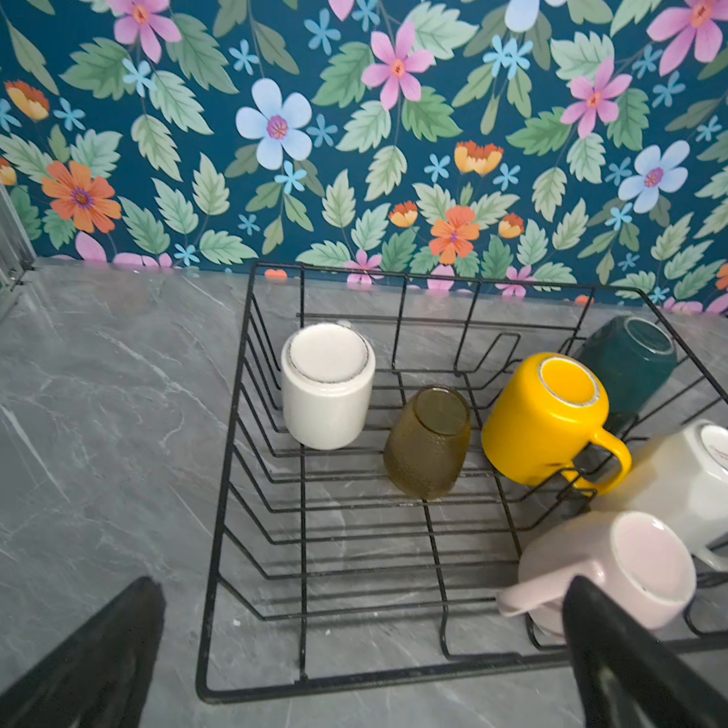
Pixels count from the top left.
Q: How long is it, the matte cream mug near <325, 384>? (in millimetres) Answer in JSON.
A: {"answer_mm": 110}
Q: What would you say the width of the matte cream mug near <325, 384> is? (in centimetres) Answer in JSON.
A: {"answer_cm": 7.7}
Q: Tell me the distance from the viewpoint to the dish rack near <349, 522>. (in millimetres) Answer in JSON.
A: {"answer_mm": 364}
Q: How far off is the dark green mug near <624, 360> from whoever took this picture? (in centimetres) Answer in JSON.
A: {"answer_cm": 37.4}
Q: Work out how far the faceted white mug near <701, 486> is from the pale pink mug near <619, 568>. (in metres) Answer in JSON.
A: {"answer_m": 0.108}
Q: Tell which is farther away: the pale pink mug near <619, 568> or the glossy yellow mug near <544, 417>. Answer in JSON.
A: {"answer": "glossy yellow mug"}
